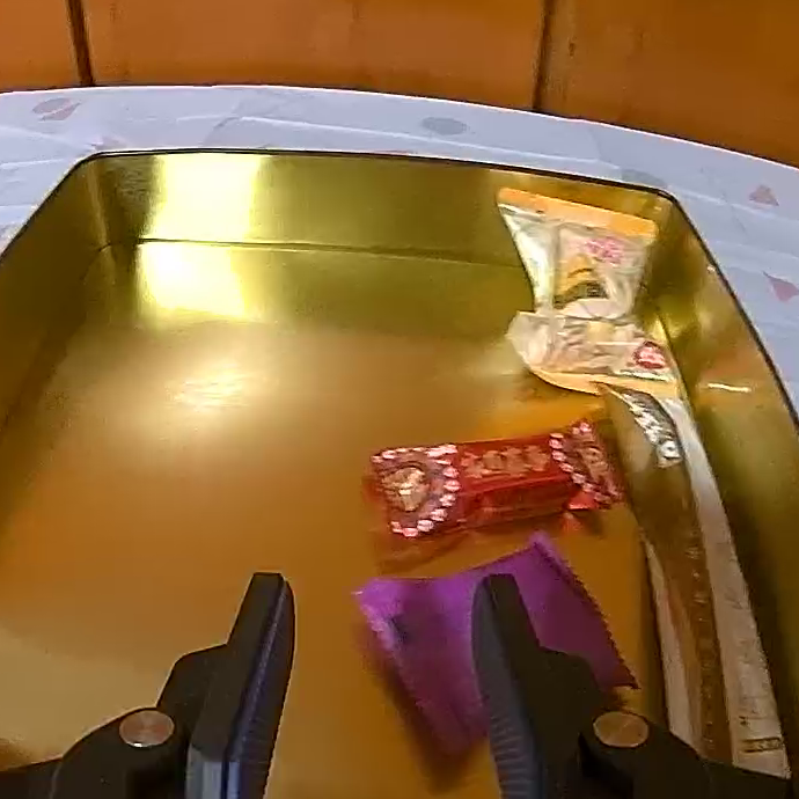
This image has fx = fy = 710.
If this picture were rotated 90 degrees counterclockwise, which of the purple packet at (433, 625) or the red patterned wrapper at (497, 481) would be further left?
The red patterned wrapper.

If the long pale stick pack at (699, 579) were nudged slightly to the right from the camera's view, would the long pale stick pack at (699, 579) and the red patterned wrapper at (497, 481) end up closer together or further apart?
Further apart.

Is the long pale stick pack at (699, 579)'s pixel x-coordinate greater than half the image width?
Yes.

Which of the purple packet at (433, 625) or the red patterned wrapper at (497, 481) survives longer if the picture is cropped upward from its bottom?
The red patterned wrapper.

